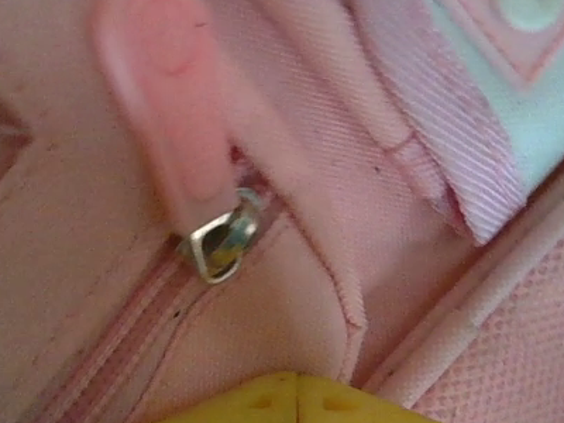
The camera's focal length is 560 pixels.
**Question:** So is pixel (456, 148) further from the camera than 2.8 inches, would you say?
**Answer:** yes

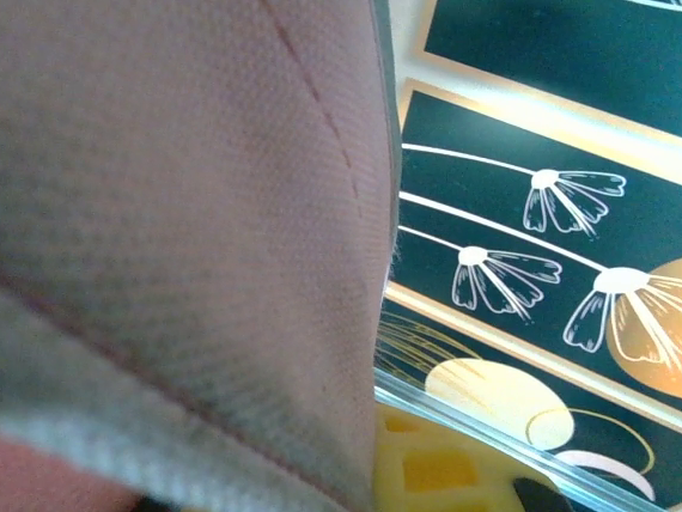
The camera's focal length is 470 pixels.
**Question:** So is pixel (458, 104) further from the camera than 8.2 inches, would you say?
**Answer:** yes

